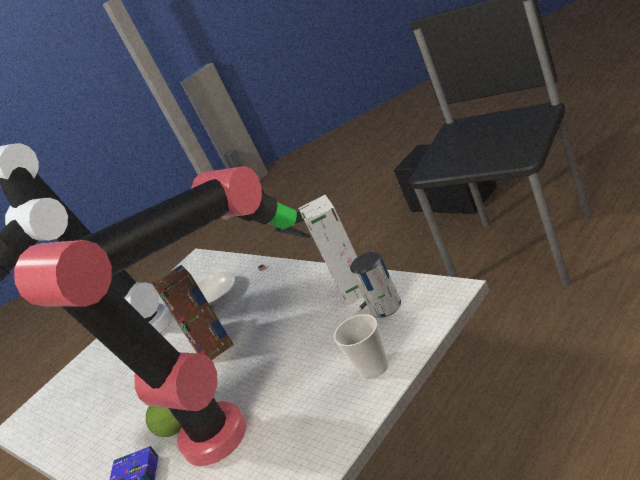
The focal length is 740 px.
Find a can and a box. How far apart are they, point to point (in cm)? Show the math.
Can: pixel (375, 284), depth ≈ 144.3 cm
Box: pixel (193, 312), depth ≈ 156.1 cm
Offset in the image plane ≈ 38.0 cm
Depth offset = 156.1 - 144.3 = 11.8 cm
Total distance = √(offset in the image plane² + depth offset²) = √(38.0² + 11.8²) = 39.8 cm
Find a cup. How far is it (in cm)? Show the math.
Position in the image: (366, 351)
Edges: (347, 319), (385, 370)
Apparent span = √((385 - 347)² + (370 - 319)²) = 64 px
Actual span ≈ 11.6 cm
Distance = focal length × actual span / apparent span = 740 × 11.6 / 64 = 134.1 cm
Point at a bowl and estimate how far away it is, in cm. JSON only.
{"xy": [217, 286], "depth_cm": 187.0}
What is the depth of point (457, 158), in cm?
240.9
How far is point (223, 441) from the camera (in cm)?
132.2
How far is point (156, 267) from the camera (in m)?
3.79
